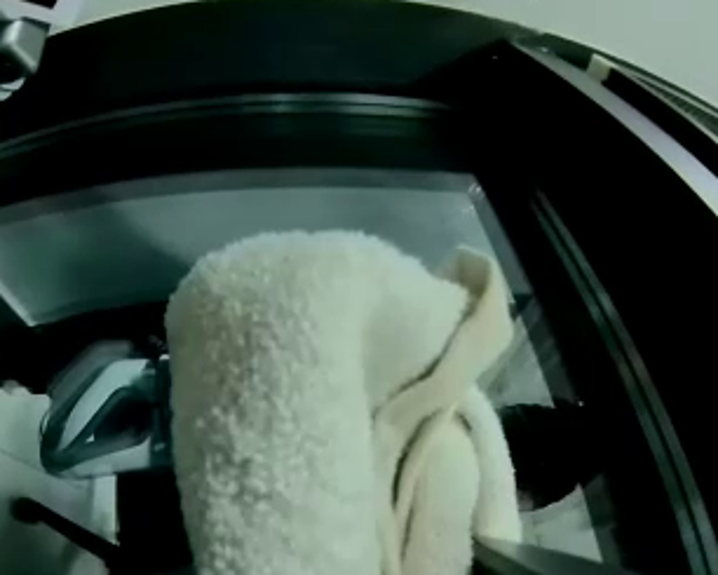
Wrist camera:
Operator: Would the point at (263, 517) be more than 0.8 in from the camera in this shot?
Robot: yes
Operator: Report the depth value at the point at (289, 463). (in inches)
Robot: 2.1 in
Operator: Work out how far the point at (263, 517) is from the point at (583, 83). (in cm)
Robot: 35.0 cm
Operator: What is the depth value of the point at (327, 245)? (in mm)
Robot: 71 mm
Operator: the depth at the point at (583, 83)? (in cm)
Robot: 24.9 cm
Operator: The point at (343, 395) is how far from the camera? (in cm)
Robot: 6.1 cm
